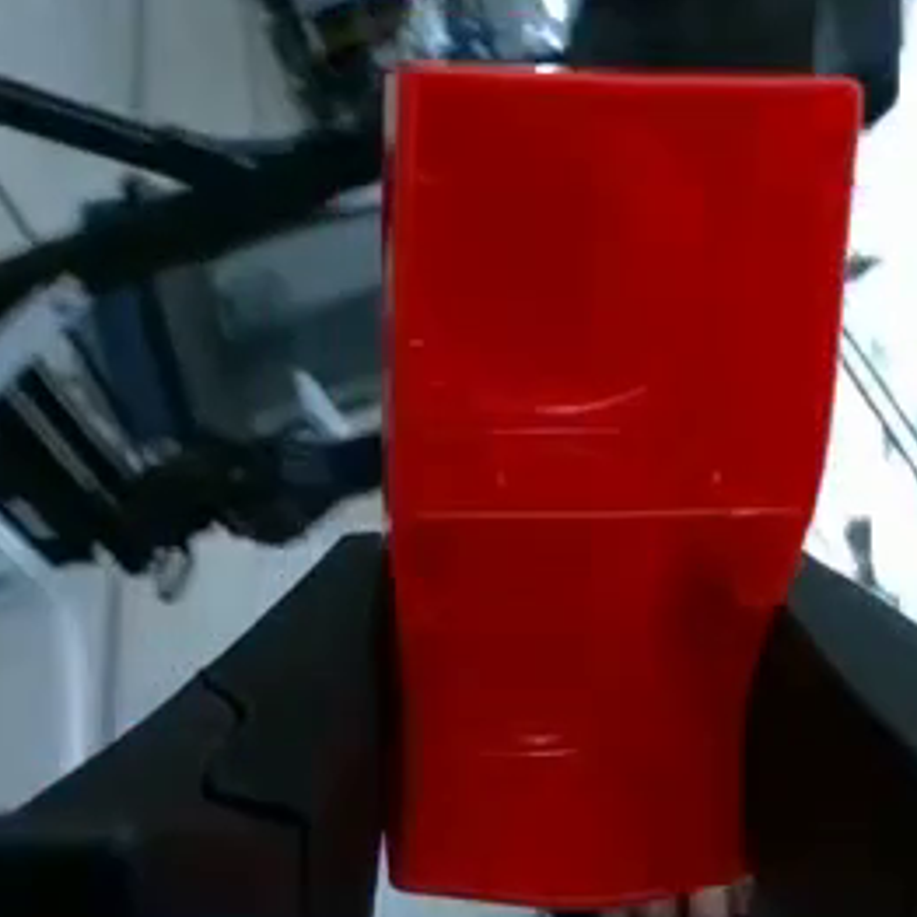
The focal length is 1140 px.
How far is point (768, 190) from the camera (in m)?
0.08
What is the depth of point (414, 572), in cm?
8.4
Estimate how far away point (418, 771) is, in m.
0.09
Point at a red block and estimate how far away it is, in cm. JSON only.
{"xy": [607, 442], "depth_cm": 8.2}
